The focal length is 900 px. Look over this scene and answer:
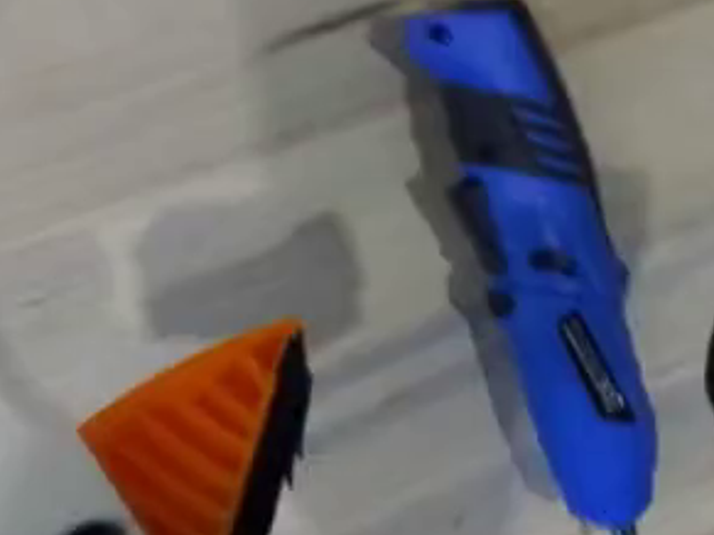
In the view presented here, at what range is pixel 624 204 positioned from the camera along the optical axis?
1.146ft

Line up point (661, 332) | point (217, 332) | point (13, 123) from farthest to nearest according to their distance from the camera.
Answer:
point (661, 332), point (217, 332), point (13, 123)

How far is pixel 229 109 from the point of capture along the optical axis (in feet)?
1.017

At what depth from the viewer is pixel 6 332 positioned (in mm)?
308

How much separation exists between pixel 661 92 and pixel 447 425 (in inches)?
6.15

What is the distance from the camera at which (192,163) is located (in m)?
0.311

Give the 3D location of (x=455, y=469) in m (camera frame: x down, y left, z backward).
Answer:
(0.081, -0.039, -0.354)

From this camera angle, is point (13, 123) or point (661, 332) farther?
point (661, 332)

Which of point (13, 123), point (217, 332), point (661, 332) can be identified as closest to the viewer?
point (13, 123)

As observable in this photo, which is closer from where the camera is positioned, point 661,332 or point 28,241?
point 28,241

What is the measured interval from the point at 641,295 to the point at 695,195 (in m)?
0.047

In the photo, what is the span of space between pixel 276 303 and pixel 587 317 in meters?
0.110

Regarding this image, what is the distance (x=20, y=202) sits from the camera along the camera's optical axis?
30.2 centimetres

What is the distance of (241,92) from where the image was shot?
310 millimetres

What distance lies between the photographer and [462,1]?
0.316 m

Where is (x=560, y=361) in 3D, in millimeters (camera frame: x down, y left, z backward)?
(34, -72, -312)

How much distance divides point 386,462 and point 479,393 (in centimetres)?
4.5

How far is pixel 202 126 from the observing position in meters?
0.309

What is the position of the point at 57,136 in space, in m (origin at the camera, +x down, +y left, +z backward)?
(-0.040, 0.092, -0.300)

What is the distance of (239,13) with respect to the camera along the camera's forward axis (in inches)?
12.01

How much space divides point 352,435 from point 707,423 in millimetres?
160

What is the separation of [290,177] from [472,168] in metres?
0.063

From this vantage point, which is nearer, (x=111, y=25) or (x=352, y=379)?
(x=111, y=25)
